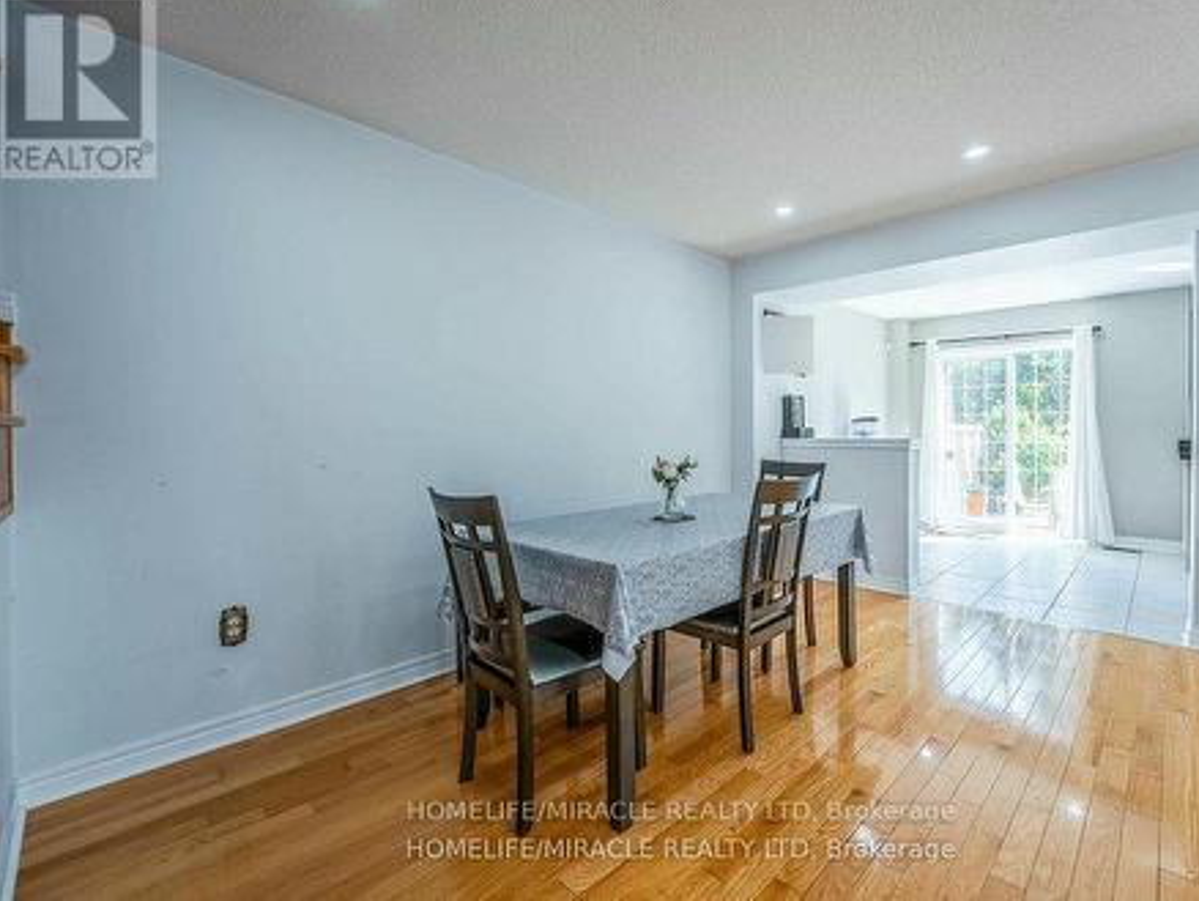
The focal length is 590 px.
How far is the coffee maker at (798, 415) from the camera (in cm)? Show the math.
Edges: (797, 394), (797, 438)
Actual size ≈ 37.1 cm
Size in the image = 438 - 394 = 44 px
Distance = focal length * actual size / size in the image = 590 * 37.1 / 44 = 497.5 cm
